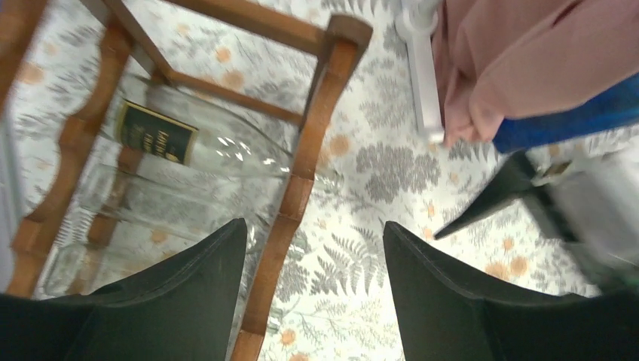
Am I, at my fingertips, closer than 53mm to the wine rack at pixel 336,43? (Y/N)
N
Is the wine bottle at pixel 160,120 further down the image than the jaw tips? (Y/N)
N.
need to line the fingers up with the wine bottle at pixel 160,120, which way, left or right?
Going by the photo, left.
